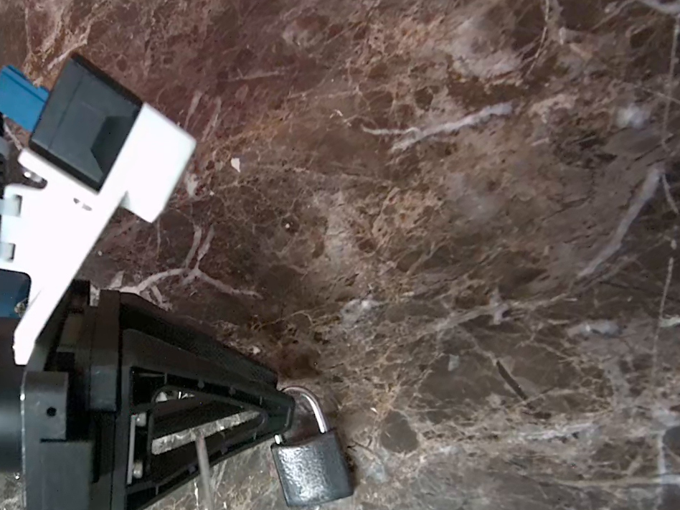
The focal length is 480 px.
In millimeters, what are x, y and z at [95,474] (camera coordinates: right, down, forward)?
(-84, 71, 145)

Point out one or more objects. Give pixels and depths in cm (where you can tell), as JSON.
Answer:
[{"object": "dark padlock", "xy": [313, 468], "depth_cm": 21.2}, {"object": "tabletop", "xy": [589, 263], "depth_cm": 20.8}, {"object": "key", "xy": [212, 507]}]

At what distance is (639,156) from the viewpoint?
0.21 m

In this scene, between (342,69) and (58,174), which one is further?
(342,69)

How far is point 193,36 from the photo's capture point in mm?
294

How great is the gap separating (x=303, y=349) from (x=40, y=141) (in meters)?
0.14

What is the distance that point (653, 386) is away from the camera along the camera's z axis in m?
0.19

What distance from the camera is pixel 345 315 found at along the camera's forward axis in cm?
23.3

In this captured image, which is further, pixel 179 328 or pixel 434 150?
pixel 434 150

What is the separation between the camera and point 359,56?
25.4 centimetres

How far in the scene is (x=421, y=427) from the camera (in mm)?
213

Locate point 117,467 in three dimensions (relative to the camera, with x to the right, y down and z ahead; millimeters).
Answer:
(-78, 70, 151)

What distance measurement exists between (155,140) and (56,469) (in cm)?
10.2

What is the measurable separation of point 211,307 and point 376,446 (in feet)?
0.36

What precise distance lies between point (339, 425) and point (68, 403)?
13.0 cm

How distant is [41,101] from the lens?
0.14m

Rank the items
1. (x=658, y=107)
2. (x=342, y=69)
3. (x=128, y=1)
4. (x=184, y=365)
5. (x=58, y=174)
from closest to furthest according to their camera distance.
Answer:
(x=58, y=174) → (x=184, y=365) → (x=658, y=107) → (x=342, y=69) → (x=128, y=1)

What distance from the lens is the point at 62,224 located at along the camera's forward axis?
0.15 m
